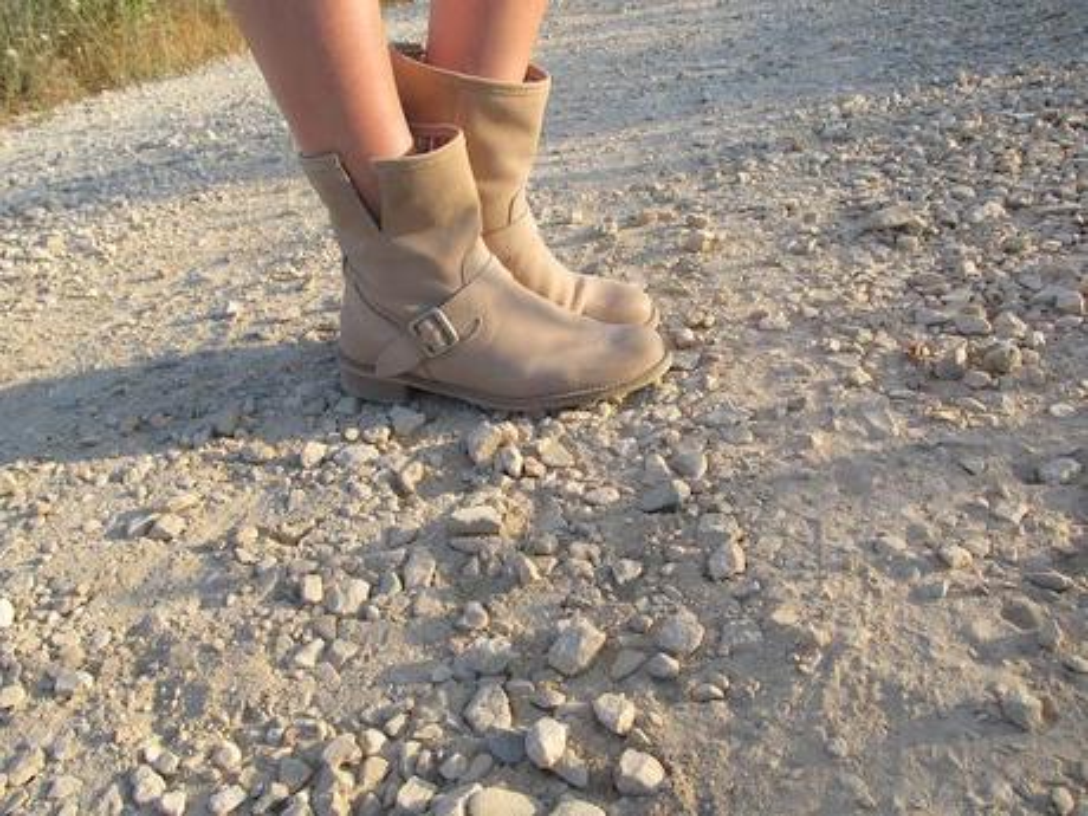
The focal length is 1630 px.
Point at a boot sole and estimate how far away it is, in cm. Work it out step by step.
Pixel: (405, 384)
Endpoints: (341, 384), (658, 379)
Size in the image = √((658 - 341)² + (384 - 379)²) = 317 px
Real size ≈ 26.4 cm
Depth = focal length × real size / size in the image = 1630 × 26.4 / 317 = 135.7 cm
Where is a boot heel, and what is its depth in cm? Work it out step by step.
Pixel: (372, 389)
Endpoints: (341, 381), (408, 396)
Size in the image = √((408 - 341)² + (396 - 381)²) = 69 px
Real size ≈ 5.7 cm
Depth = focal length × real size / size in the image = 1630 × 5.7 / 69 = 134.7 cm
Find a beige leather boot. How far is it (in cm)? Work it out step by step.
Pixel: (457, 296)
Endpoints: (301, 159), (613, 396)
Size in the image = √((613 - 301)² + (396 - 159)²) = 392 px
Real size ≈ 31.3 cm
Depth = focal length × real size / size in the image = 1630 × 31.3 / 392 = 130.2 cm
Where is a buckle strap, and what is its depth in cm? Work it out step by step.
Pixel: (434, 332)
Endpoints: (377, 374), (490, 270)
Size in the image = √((490 - 377)² + (374 - 270)²) = 154 px
Real size ≈ 12.3 cm
Depth = focal length × real size / size in the image = 1630 × 12.3 / 154 = 130.2 cm
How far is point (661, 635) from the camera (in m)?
1.095
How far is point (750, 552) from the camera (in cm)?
114.7
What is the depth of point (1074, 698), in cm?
101.8
